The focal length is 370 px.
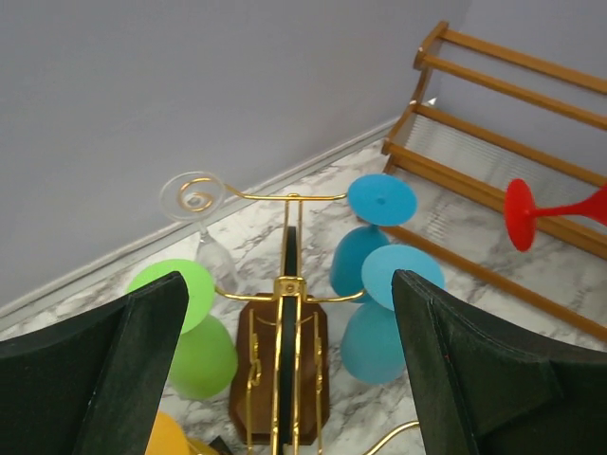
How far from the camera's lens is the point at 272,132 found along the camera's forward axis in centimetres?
68.9

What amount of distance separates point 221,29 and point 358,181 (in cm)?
28.7

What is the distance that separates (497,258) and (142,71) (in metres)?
0.649

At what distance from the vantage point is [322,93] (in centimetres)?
69.9

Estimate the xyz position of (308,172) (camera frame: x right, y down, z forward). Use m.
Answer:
(0.004, -0.125, 0.782)

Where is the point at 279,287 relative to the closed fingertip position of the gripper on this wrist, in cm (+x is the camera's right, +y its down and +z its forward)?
(-1.5, 2.6, 15.1)

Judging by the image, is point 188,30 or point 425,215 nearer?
point 188,30

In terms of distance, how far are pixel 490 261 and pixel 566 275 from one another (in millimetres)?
137

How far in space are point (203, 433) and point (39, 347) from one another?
1.619ft

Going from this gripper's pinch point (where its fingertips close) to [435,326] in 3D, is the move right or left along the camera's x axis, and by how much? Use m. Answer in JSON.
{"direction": "right", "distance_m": 0.043}

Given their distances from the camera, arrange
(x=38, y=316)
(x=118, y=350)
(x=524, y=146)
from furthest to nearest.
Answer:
(x=524, y=146) → (x=38, y=316) → (x=118, y=350)

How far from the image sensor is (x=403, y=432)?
507 millimetres

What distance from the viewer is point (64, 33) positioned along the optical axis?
1.286ft

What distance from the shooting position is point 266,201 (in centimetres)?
73.0

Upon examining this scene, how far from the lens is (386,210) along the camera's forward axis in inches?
15.34

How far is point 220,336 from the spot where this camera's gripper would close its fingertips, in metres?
0.265

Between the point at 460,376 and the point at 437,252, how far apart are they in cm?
60.4

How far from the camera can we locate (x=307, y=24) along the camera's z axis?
0.571 meters

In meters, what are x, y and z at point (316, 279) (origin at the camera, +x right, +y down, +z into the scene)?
(0.016, 0.080, 0.637)

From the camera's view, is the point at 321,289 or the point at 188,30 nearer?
the point at 188,30

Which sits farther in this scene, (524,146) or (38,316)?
(524,146)

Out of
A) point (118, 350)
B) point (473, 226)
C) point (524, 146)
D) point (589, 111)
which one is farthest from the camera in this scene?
point (473, 226)

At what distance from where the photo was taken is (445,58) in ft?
1.846

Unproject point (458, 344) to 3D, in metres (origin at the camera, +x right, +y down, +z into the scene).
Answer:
(0.036, 0.026, 0.087)

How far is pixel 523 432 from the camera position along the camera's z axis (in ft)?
0.212

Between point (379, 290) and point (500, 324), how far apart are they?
0.788 feet

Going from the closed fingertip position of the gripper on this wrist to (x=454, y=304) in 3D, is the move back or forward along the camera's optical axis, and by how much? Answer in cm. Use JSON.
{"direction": "back", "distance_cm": 4.6}
